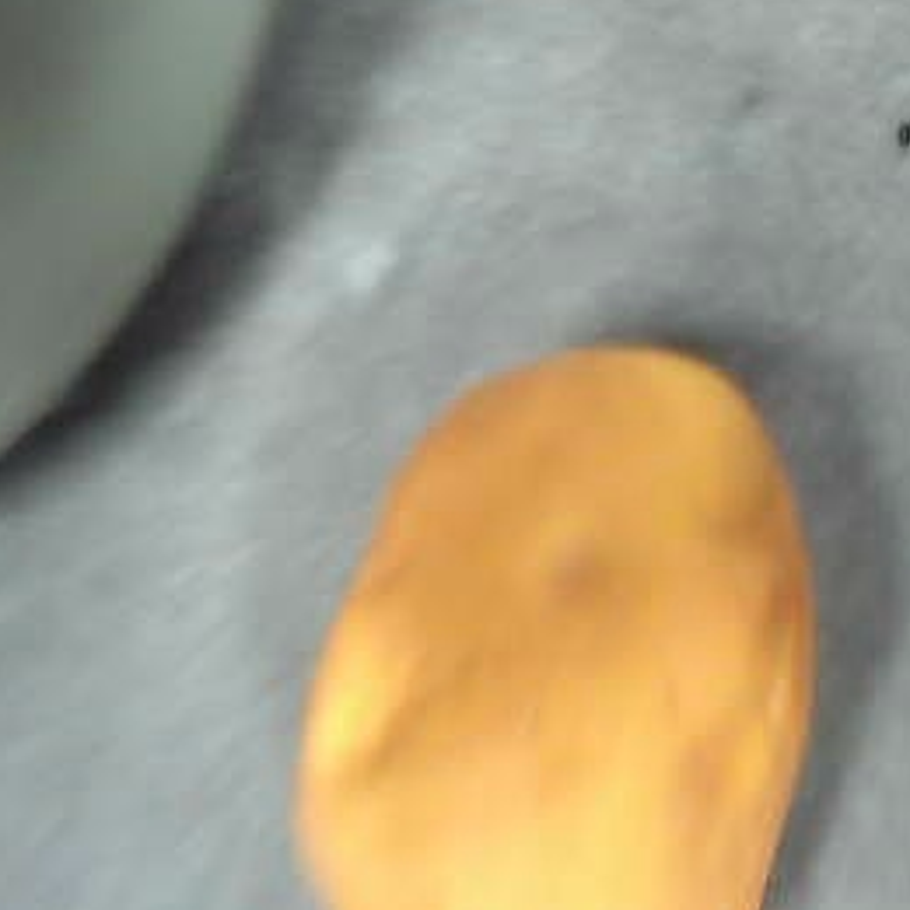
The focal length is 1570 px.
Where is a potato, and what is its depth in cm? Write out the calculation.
Location: (558, 726)
Edge pixels: (319, 665), (788, 796)
Apparent span = sqrt((788 - 319)**2 + (796 - 665)**2) = 487 px
Physical span ~ 5.9 cm
Distance from the camera = focal length * physical span / apparent span = 1570 * 5.9 / 487 = 19.0 cm
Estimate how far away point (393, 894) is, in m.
0.181
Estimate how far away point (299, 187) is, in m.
0.263
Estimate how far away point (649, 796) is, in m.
0.176
